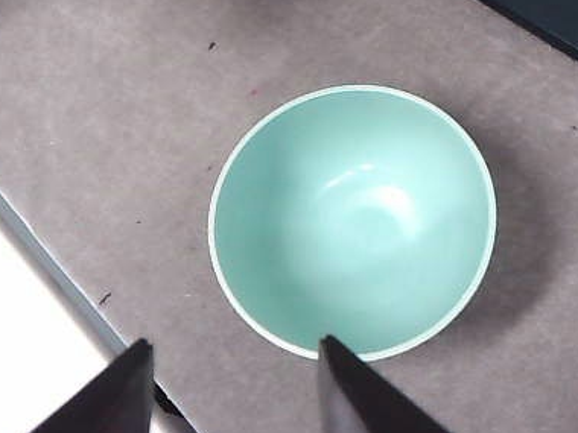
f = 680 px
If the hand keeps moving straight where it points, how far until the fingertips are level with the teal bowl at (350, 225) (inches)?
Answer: 8 in.
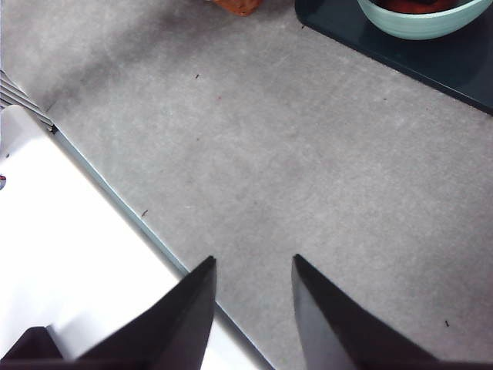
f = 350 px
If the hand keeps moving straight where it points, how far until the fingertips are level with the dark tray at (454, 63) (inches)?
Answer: 8 in.
